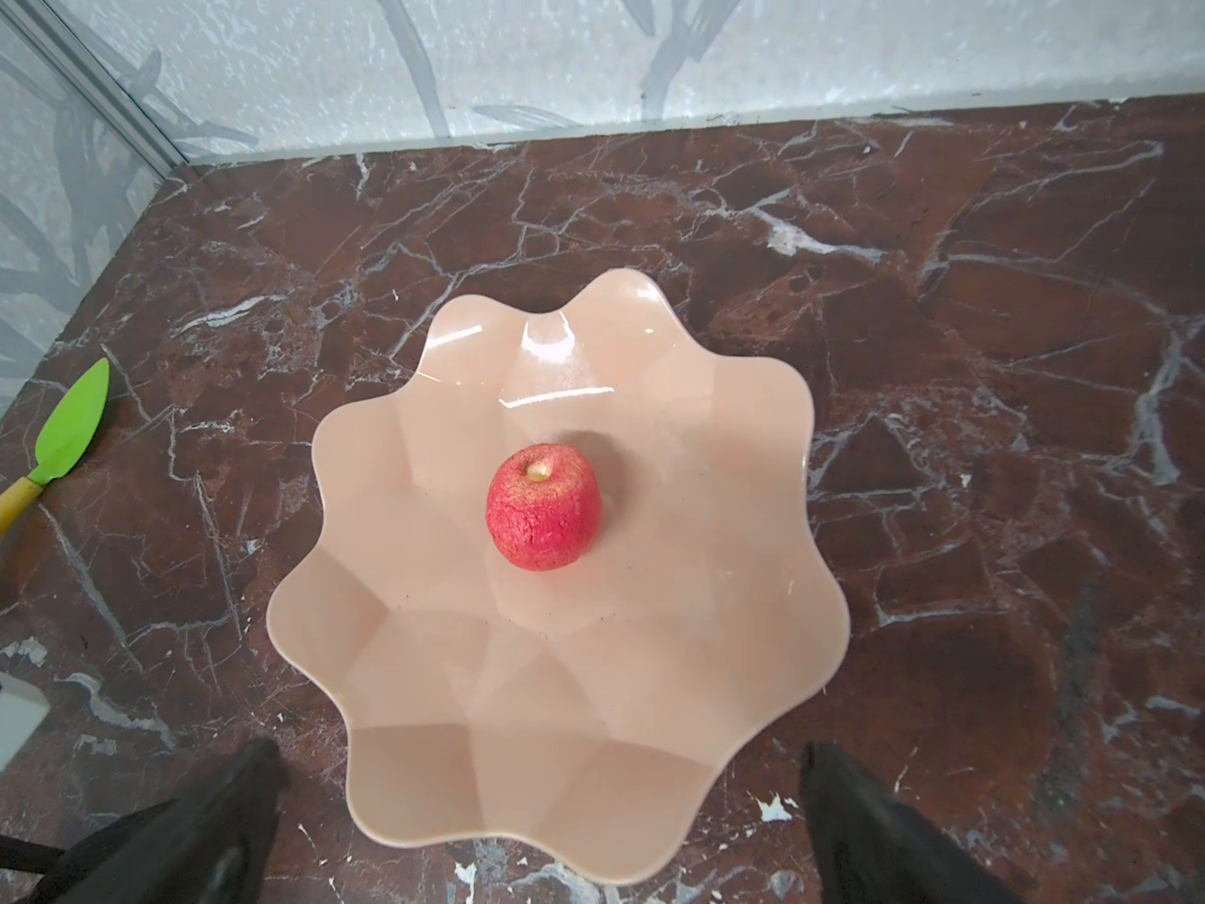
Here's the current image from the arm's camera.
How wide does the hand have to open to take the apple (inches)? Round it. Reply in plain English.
2 inches wide.

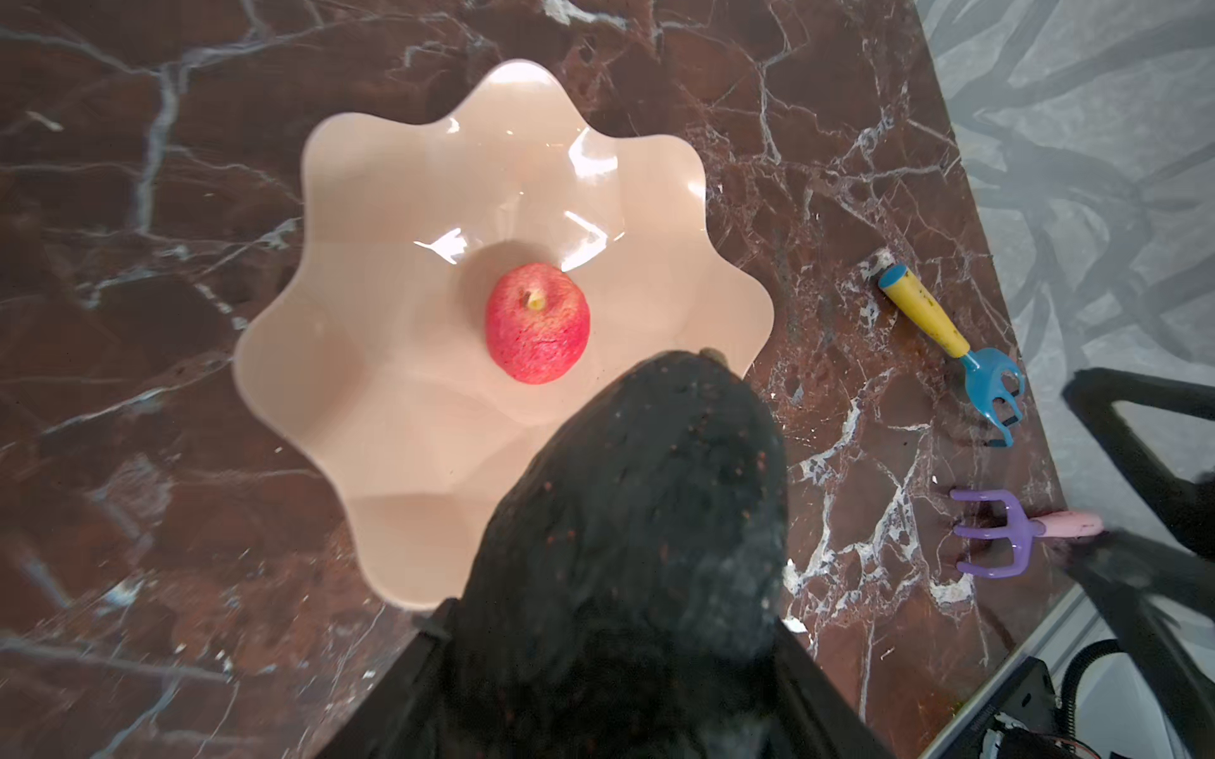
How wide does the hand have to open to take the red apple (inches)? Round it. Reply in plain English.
2 inches wide.

